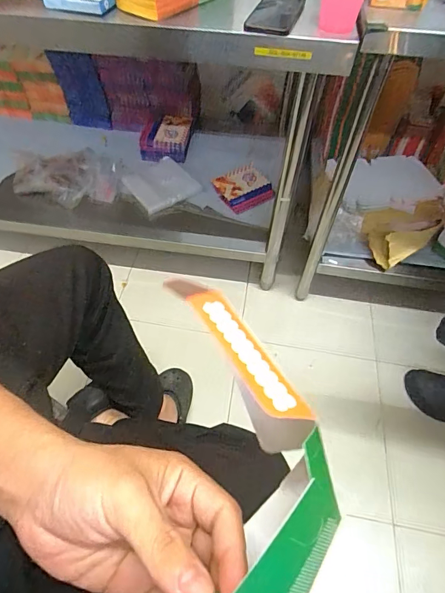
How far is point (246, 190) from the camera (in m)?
1.289
